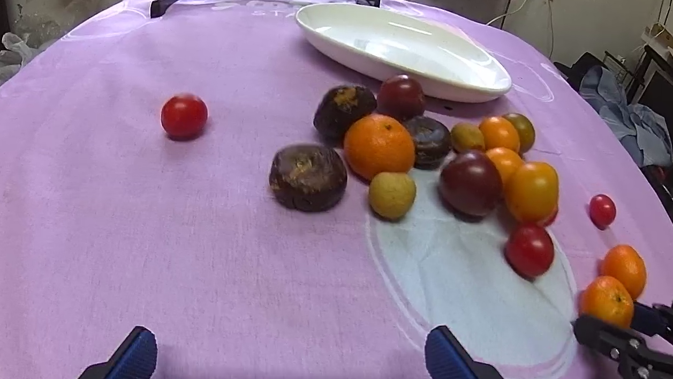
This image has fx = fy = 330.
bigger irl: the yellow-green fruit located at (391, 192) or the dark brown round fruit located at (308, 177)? The dark brown round fruit.
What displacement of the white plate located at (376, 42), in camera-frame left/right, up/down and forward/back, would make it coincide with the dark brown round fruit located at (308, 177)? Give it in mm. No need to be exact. 95 millimeters to the left, 207 millimeters down, 174 millimeters back.
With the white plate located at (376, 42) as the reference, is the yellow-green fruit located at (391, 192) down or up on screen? Down.
